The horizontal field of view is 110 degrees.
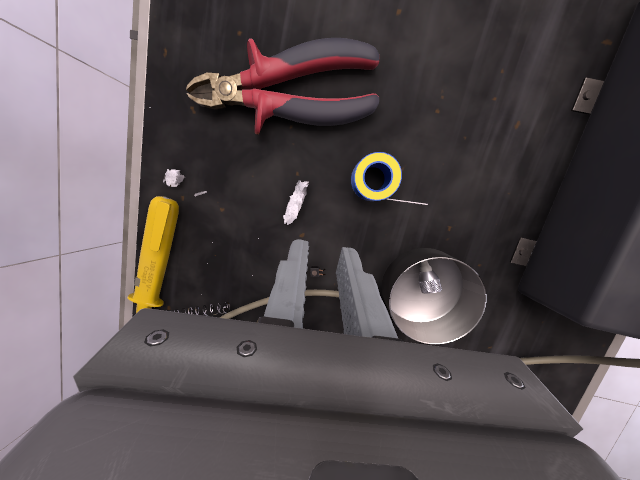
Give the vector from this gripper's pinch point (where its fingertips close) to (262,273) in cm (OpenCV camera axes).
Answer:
(-6.0, 2.3, 7.7)

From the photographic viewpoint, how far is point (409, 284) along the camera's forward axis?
219mm

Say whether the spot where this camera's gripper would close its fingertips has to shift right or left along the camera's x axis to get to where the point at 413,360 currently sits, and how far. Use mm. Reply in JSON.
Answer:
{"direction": "right", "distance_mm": 23}

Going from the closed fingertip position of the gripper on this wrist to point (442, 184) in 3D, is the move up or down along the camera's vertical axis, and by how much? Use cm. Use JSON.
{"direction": "up", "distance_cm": 6.0}

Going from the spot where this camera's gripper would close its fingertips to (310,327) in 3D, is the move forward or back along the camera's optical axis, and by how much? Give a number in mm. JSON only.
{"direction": "forward", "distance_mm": 84}

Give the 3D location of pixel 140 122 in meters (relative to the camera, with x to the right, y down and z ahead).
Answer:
(-0.166, -0.109, 0.210)

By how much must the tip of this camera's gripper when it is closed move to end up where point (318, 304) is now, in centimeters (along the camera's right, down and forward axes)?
(-0.3, 5.4, 7.8)

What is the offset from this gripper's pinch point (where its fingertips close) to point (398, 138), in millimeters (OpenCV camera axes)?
(66, -99, 44)

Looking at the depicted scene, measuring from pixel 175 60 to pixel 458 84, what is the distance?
9.51 inches

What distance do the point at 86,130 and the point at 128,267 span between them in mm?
492

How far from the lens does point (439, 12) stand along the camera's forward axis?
0.582 ft

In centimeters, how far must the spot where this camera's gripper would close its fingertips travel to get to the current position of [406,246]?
10.0

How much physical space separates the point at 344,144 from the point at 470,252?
15.2 centimetres

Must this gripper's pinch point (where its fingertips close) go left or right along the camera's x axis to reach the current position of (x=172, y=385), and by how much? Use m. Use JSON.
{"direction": "left", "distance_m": 0.031}

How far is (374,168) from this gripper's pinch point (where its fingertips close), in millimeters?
102

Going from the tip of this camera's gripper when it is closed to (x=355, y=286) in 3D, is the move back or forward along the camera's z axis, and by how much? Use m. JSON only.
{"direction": "back", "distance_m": 0.042}

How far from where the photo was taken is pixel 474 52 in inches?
7.11

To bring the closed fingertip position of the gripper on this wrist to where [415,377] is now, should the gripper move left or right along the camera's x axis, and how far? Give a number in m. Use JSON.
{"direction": "right", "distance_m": 0.022}

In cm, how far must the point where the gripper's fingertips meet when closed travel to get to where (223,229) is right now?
12.2

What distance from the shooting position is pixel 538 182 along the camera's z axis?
0.638 ft
